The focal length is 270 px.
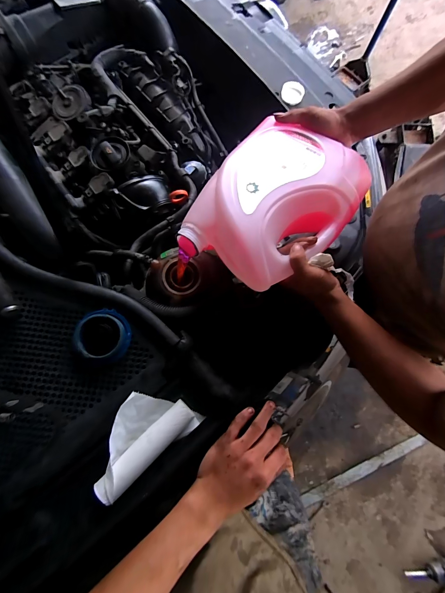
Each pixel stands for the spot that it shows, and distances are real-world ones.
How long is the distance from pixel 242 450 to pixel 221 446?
0.028 metres

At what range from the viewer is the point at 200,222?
40.0 cm

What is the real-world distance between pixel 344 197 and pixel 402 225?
0.126 m

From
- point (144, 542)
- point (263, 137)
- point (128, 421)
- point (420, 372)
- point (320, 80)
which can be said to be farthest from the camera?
point (320, 80)

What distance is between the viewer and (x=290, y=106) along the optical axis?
2.089ft

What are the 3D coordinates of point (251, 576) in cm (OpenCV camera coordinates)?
(4.8, 46.7, 44.4)

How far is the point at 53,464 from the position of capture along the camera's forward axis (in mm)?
353

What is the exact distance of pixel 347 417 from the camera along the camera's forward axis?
3.964 ft

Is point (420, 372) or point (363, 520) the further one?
point (363, 520)

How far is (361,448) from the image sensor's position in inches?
46.62

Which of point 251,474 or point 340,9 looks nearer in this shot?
point 251,474

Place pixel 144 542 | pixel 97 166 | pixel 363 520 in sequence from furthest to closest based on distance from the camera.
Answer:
1. pixel 363 520
2. pixel 97 166
3. pixel 144 542

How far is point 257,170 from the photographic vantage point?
0.409 metres

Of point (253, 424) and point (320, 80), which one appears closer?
point (253, 424)

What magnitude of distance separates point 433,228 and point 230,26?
2.573 feet

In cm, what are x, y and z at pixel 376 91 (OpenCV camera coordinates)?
(23.9, -31.9, 41.5)

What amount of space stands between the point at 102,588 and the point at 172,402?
0.207 m

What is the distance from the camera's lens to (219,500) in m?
0.324

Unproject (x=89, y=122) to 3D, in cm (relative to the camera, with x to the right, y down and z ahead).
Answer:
(-30.1, -39.6, 60.6)

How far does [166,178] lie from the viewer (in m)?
0.617

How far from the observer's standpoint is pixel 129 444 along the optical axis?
0.393 m

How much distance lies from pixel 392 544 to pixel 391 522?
3.37 inches

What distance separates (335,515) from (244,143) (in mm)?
1410
